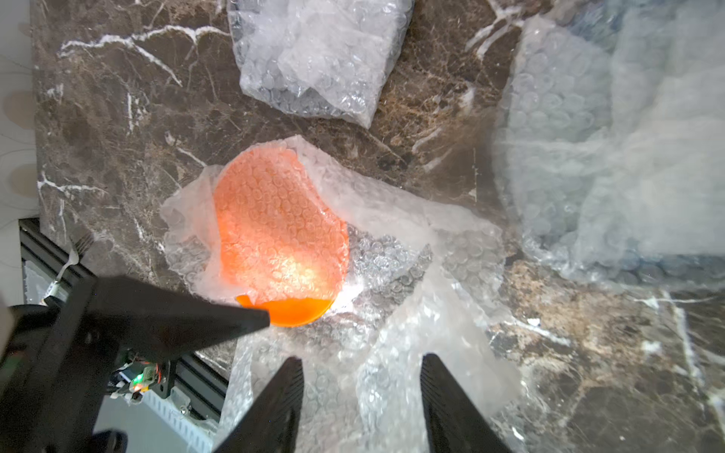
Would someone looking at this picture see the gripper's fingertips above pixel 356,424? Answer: Yes.
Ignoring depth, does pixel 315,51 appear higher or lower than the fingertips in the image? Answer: Higher.
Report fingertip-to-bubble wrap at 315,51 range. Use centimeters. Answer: 18.1 cm.
